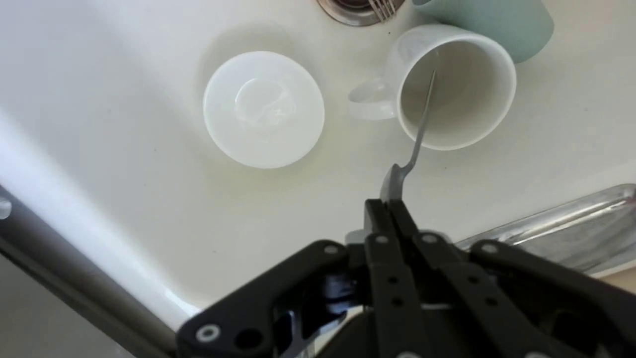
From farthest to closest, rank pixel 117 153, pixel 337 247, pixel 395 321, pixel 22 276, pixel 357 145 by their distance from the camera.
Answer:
pixel 357 145 > pixel 117 153 > pixel 22 276 > pixel 337 247 > pixel 395 321

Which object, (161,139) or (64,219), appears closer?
(64,219)

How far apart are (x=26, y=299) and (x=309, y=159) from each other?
0.306m

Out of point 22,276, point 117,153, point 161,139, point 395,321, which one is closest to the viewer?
point 395,321

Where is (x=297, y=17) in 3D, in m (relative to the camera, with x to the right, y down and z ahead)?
(-0.024, -0.181, 0.404)

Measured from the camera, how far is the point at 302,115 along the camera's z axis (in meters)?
0.438

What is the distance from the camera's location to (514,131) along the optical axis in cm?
46.7

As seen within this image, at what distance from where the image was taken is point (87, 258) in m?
0.312

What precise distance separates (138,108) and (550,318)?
1.305ft

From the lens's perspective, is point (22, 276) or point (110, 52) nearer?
point (22, 276)

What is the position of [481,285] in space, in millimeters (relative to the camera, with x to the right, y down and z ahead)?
(42, 27, 95)

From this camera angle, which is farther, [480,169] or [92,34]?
[480,169]

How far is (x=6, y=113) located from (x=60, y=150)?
40 millimetres

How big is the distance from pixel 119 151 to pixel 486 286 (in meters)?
0.346

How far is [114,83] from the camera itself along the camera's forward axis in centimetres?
36.6

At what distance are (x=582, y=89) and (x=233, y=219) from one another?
45.9 centimetres

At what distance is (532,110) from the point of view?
45.5cm

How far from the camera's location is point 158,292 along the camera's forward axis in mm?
338

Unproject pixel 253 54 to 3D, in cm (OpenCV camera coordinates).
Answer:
(-7.4, -14.1, 40.9)

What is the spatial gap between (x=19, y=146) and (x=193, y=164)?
0.183 m

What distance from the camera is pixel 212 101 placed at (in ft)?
1.377

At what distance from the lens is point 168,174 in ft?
1.316

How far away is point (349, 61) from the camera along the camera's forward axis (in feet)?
1.406
